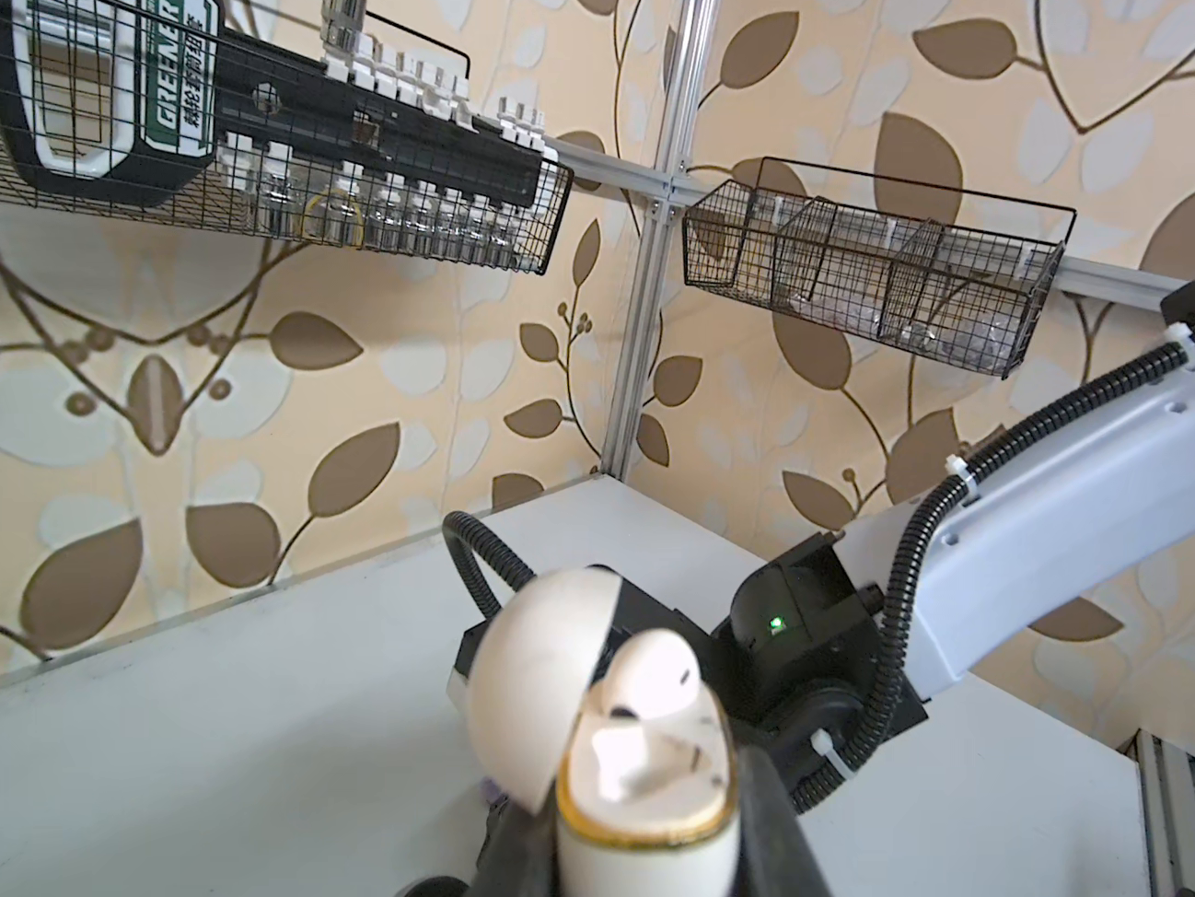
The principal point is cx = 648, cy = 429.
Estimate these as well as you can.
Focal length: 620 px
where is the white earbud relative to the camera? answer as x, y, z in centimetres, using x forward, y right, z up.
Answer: [8.3, 0.0, -3.1]
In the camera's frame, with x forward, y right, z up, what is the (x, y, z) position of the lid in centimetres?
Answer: [7.7, -1.5, -2.8]
